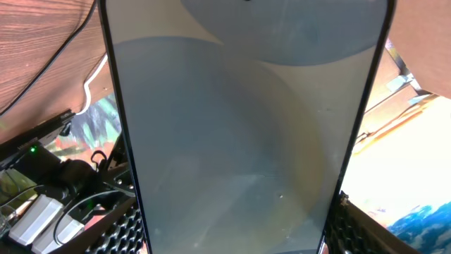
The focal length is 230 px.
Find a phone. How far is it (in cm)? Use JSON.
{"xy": [243, 73], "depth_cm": 6.4}
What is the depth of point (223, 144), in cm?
7.3
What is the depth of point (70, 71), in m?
0.431
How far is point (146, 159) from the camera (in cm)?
7.6
